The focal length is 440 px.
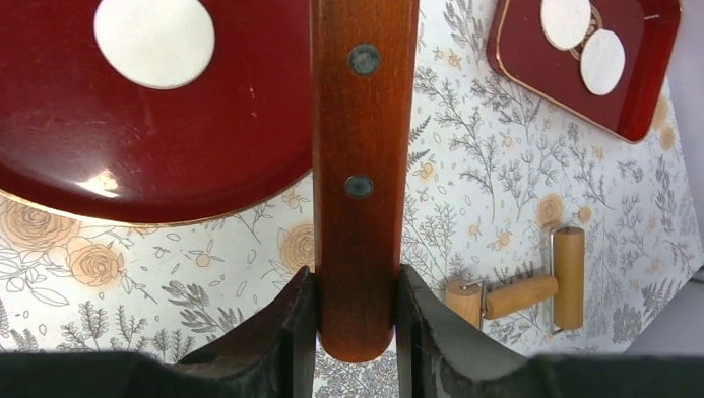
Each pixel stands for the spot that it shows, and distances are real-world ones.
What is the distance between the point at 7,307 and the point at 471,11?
1.306 ft

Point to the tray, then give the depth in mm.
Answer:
(635, 116), 481 mm

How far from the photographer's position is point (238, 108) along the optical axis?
0.299m

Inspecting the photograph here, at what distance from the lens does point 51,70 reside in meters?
0.253

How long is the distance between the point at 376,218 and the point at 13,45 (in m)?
0.247

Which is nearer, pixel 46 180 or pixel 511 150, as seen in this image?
pixel 46 180

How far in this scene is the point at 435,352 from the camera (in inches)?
3.01

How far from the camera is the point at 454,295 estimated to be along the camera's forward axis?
0.369 metres

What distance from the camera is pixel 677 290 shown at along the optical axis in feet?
1.901

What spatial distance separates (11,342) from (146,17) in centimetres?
21.1

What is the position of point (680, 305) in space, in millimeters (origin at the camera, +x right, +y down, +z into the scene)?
(454, 147, 588)

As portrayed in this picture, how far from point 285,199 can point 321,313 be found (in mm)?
197

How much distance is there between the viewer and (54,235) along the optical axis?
0.264 metres

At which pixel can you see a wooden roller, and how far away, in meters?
[533,287], 0.418 meters

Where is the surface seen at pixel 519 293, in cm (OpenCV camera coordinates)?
(15.9, 9.0, 40.8)

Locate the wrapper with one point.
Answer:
(154, 31)

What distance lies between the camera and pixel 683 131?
53.7cm

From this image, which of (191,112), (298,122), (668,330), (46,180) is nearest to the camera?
(46,180)

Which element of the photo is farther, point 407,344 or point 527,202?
point 527,202

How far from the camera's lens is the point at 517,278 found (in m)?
0.441
